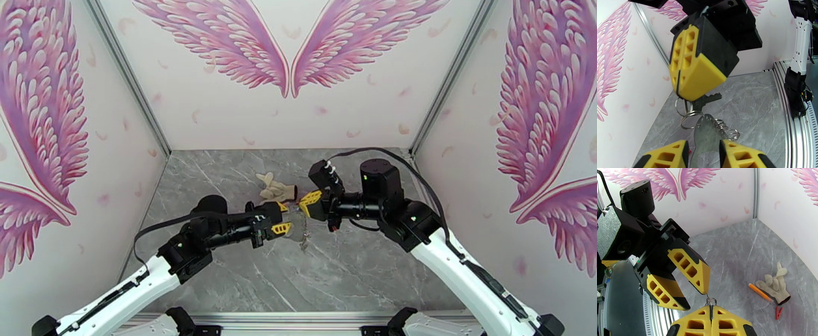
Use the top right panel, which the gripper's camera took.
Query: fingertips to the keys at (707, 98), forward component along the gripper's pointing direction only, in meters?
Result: roughly 0.038 m
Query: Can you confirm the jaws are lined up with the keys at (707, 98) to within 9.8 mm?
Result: no
